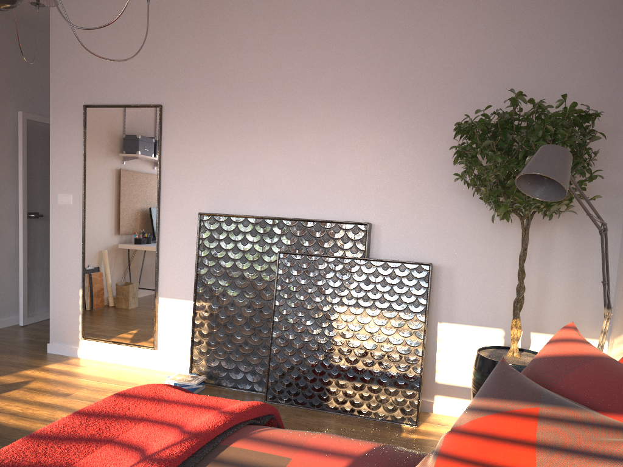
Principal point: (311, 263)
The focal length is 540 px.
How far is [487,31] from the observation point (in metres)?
3.30

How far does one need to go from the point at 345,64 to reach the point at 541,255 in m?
1.76

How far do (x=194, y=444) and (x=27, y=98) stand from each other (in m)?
4.95

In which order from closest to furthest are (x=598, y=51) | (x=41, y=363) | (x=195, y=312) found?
(x=598, y=51), (x=195, y=312), (x=41, y=363)

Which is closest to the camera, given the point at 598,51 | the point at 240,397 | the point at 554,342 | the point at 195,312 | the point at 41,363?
the point at 554,342

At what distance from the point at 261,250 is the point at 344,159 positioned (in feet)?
2.77

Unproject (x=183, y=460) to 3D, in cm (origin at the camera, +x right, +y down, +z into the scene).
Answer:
(-37, 57, 155)

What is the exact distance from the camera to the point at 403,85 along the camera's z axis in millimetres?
3473

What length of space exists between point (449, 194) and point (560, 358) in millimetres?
1957

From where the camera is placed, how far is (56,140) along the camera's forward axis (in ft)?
14.1

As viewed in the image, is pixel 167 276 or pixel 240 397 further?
pixel 167 276

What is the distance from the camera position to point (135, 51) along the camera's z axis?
402 cm

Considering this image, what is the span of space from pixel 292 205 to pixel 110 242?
5.02 ft

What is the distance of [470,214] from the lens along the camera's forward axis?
3.42 m

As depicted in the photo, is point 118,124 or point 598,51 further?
point 118,124

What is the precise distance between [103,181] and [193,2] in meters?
1.48

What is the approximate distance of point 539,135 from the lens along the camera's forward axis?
262 centimetres

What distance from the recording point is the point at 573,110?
8.64ft

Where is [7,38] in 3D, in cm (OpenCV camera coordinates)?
(-283, -209, 502)

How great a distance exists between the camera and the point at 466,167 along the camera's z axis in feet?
9.46

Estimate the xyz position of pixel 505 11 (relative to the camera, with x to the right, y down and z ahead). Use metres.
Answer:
(1.17, -1.53, 3.26)

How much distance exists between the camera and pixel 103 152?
4.16 metres

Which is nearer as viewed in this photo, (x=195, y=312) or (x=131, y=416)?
(x=131, y=416)
